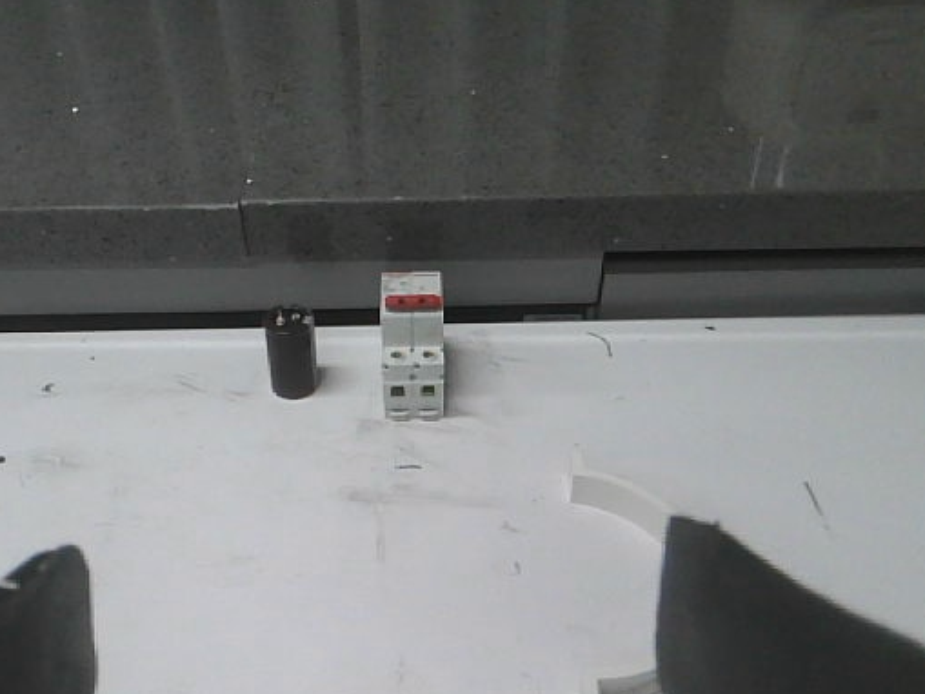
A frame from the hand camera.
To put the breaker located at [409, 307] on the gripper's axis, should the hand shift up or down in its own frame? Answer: down
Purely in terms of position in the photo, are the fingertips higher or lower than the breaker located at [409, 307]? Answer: Lower
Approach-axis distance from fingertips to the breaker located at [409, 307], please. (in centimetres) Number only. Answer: 37.4
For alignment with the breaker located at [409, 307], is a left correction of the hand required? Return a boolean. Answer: False
